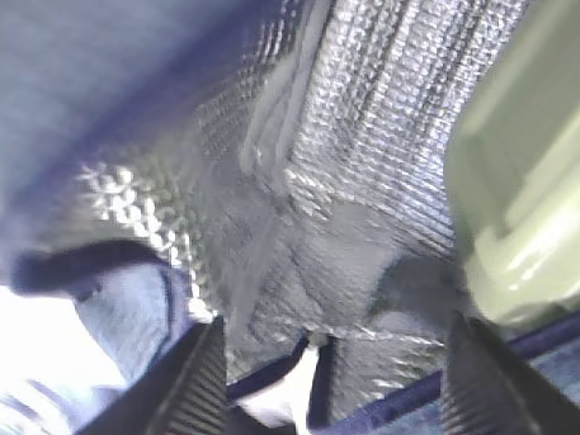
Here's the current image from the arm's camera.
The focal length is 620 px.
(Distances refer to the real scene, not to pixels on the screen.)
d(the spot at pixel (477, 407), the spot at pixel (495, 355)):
0.8 cm
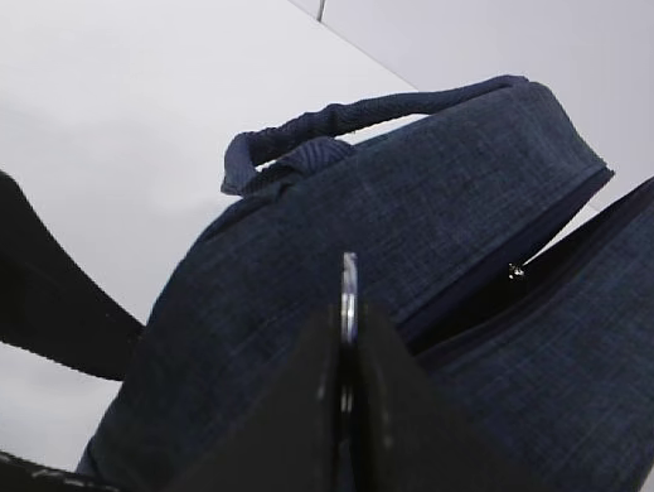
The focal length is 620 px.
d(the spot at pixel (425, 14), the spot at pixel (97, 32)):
30.2 cm
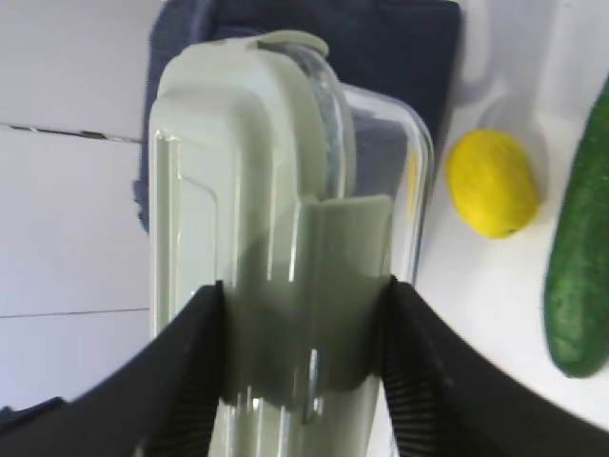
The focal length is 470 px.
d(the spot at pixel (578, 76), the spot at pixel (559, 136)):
3.5 cm
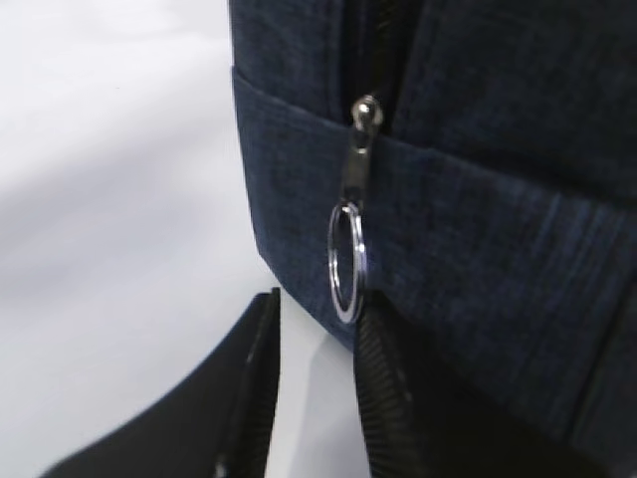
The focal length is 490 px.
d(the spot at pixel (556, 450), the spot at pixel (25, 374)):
17.6 cm
